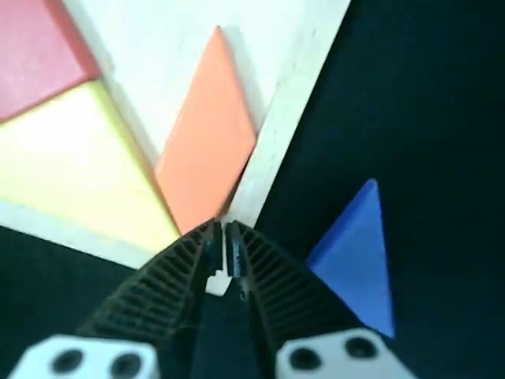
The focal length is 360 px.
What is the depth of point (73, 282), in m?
0.149
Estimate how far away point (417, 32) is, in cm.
11.2
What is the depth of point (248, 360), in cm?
16.1
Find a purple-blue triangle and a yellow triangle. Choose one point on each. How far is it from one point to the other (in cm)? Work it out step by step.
Purple-blue triangle: pixel (348, 258), depth ~ 13.4 cm
Yellow triangle: pixel (71, 162), depth ~ 12.4 cm
Offset in the image plane ~ 10.4 cm
Depth offset = 13.4 - 12.4 = 1.0 cm
Total distance = sqrt(offset in the image plane**2 + depth offset**2) = sqrt(10.4**2 + 1.0**2) = 10.4 cm
